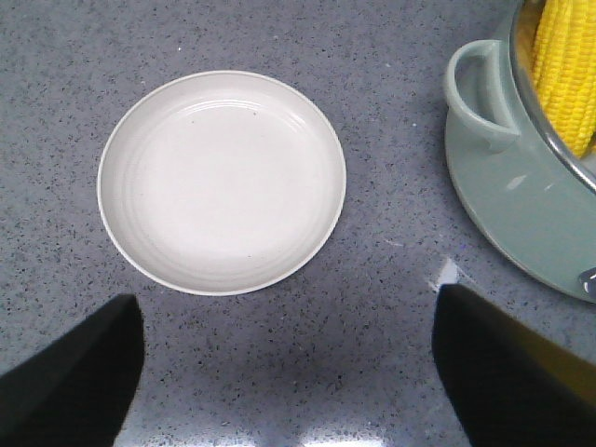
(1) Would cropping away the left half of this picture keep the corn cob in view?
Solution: yes
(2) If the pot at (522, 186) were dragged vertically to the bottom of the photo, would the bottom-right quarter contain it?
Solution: yes
